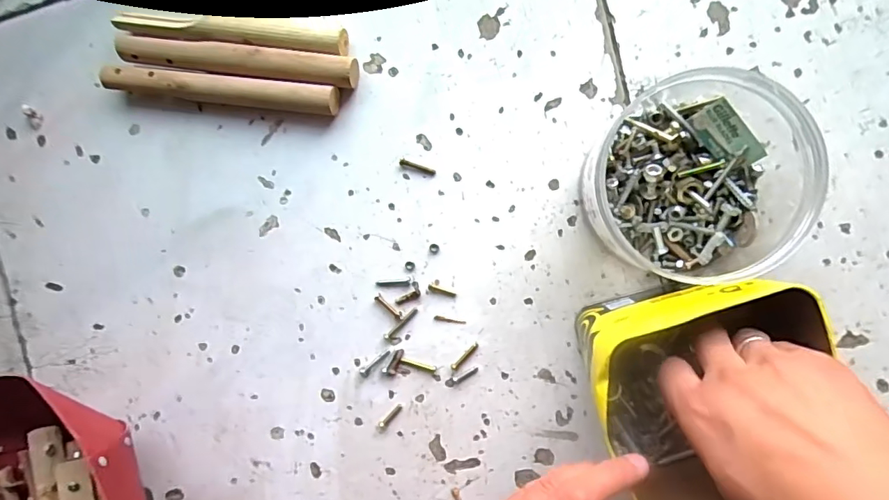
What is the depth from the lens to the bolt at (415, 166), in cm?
36.8
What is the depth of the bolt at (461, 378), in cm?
37.0
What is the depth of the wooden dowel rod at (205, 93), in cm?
37.2
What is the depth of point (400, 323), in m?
0.371
